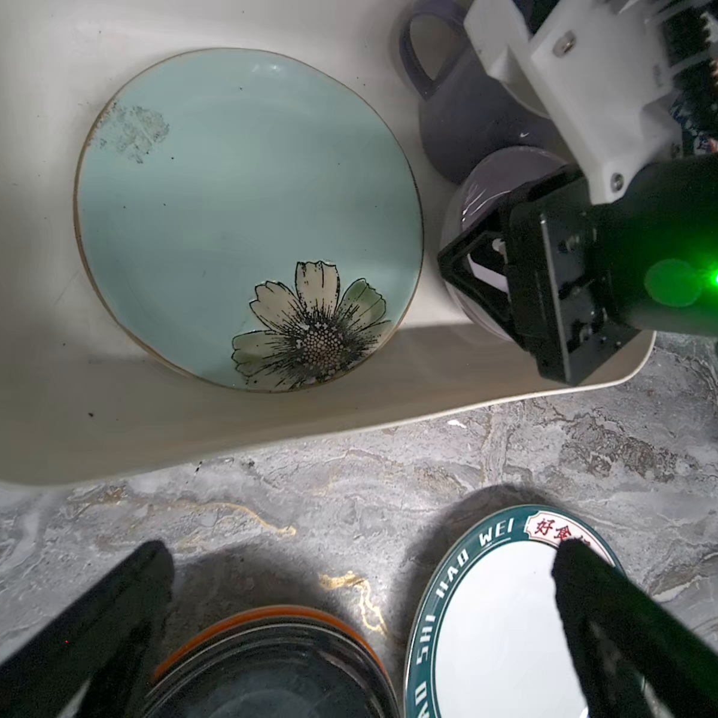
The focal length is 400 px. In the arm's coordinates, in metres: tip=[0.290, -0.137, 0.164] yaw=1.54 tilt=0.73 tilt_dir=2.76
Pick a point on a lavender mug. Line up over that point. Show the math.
Lavender mug: at (472, 118)
Where the gripper would land: (286, 490)
Error right in the picture ≈ 0.098 m
Error up in the picture ≈ 0.205 m
Picture right, in the arm's axes = (cos(yaw), sin(yaw)) = (cos(1.54), sin(1.54)) = (0.031, 1.000)
Picture up, in the arm's axes = (-sin(yaw), cos(yaw)) = (-1.000, 0.031)
Move = error right * picture right + error up * picture up = 0.098 * (0.031, 1.000) + 0.205 * (-1.000, 0.031) = (-0.202, 0.104) m
Goal = tip + move = (0.290, -0.137) + (-0.202, 0.104) = (0.088, -0.033) m
Length of the move = sqrt((-0.202)^2 + 0.104^2) = 0.227 m
Lined up before the move (within 0.02 m)? 0.227 >= 0.02, so no
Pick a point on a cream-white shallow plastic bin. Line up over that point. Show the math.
Cream-white shallow plastic bin: at (21, 58)
Where the gripper would land: (286, 490)
Error right in the picture ≈ -0.156 m
Error up in the picture ≈ 0.223 m
Picture right, in the arm's axes = (cos(yaw), sin(yaw)) = (cos(1.54), sin(1.54)) = (0.031, 1.000)
Picture up, in the arm's axes = (-sin(yaw), cos(yaw)) = (-1.000, 0.031)
Move = error right * picture right + error up * picture up = -0.156 * (0.031, 1.000) + 0.223 * (-1.000, 0.031) = (-0.228, -0.149) m
Goal = tip + move = (0.290, -0.137) + (-0.228, -0.149) = (0.062, -0.286) m
Length of the move = sqrt((-0.228)^2 + (-0.149)^2) = 0.272 m
Lined up before the move (within 0.02 m)? 0.272 >= 0.02, so no
